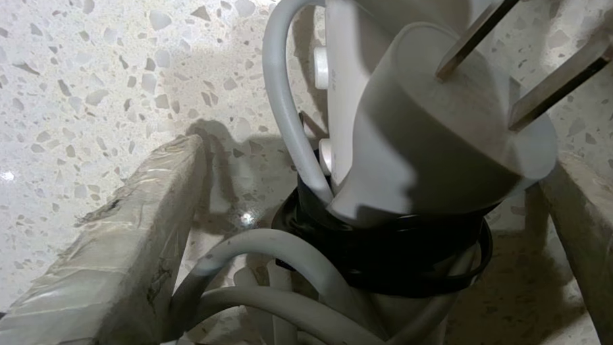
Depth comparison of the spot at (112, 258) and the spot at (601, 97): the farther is the spot at (601, 97).
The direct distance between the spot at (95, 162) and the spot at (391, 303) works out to ten centimetres.
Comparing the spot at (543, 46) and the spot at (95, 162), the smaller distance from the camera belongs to the spot at (543, 46).
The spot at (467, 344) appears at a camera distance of sixteen centimetres.
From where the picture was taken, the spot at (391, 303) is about eleven centimetres away.
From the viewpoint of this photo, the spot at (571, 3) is eleven centimetres away.
